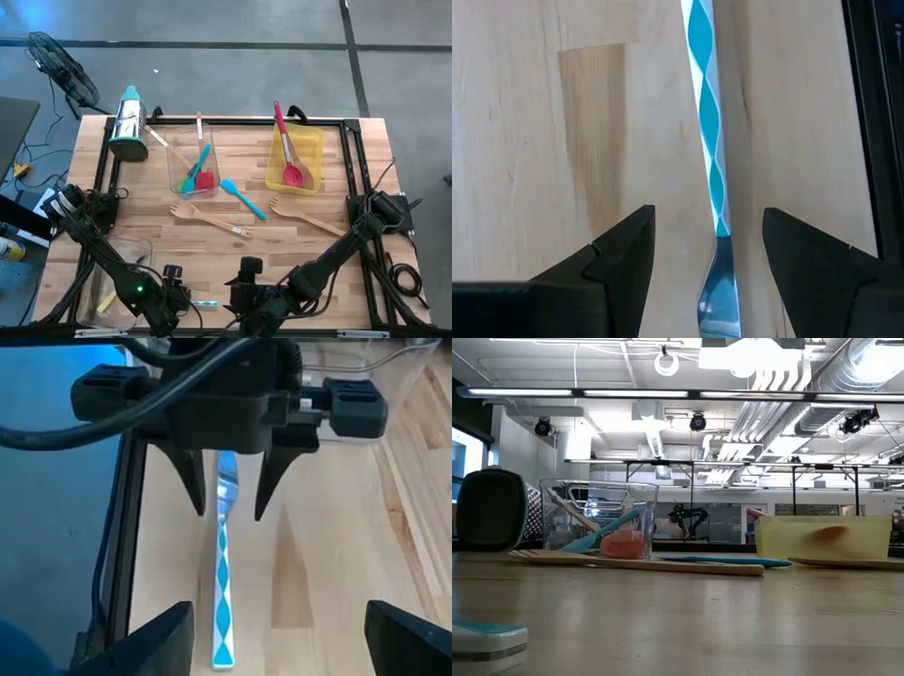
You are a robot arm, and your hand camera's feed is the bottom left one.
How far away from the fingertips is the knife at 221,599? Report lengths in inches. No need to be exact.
~7 inches

